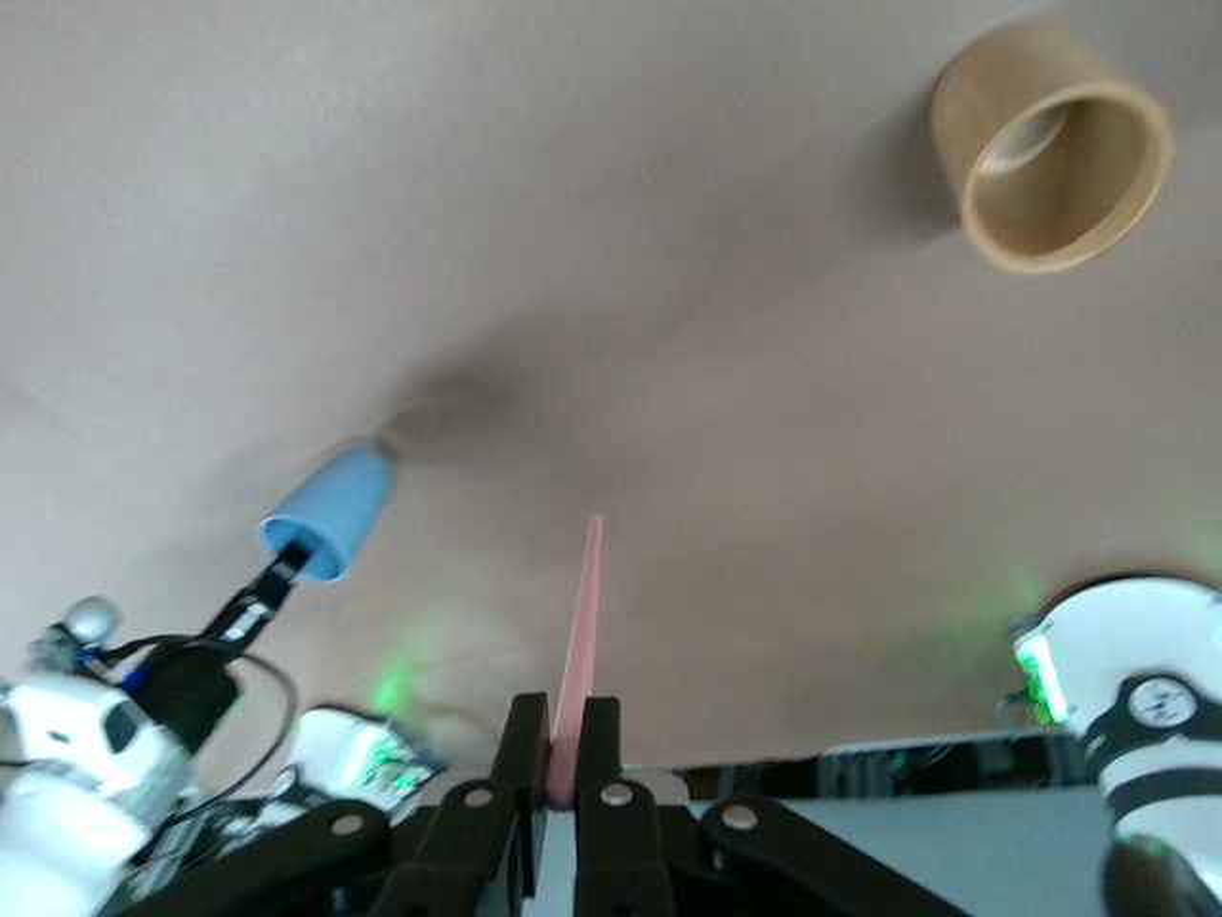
<question>Suppose the picture is rotated 270 degrees clockwise. Is the blue cup then in the top or bottom half?</question>
<answer>bottom</answer>
<question>With col = 1 - int(2 * x / width), which index would the blue cup get, column 0 or column 1?</question>
<answer>column 1</answer>
<question>Pushing it toward the image centre, which direction does the brown cylindrical holder at (1054, 148) go: right or left?</question>
<answer>left</answer>
